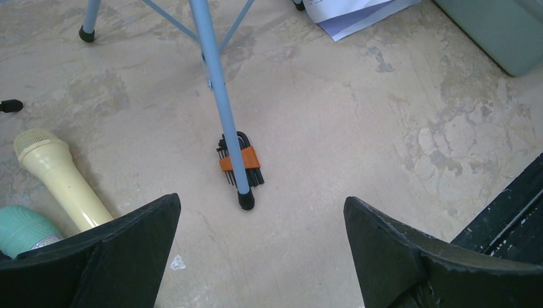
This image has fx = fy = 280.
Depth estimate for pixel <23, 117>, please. Maybe 0.377 m.
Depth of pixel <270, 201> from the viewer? Estimated at 0.355 m.
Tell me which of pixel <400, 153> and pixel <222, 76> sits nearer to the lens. Pixel <222, 76> is closer.
